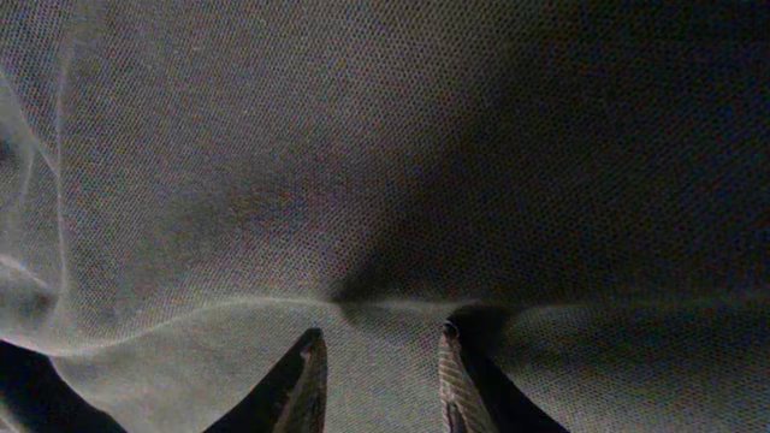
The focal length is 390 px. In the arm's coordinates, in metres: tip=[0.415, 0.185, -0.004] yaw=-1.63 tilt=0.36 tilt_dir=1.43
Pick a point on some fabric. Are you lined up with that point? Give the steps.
Fabric: at (345, 167)
Spot straight below the gripper: (392, 335)
Gap right in the picture ≈ -0.012 m
Gap up in the picture ≈ 0.044 m
Picture right, in the arm's axes = (cos(yaw), sin(yaw)) = (cos(-1.63), sin(-1.63)) = (-0.059, -0.998)
Picture up, in the arm's axes = (-sin(yaw), cos(yaw)) = (0.998, -0.059)
Move = gap right × picture right + gap up × picture up = -0.012 × (-0.059, -0.998) + 0.044 × (0.998, -0.059) = (0.045, 0.009) m
New position = tip + move = (0.415, 0.185) + (0.045, 0.009) = (0.460, 0.194) m
Length of the move = √(0.045² + 0.009²) = 0.046 m
Lined up (within 0.02 m)? 0.046 ≥ 0.02, so no
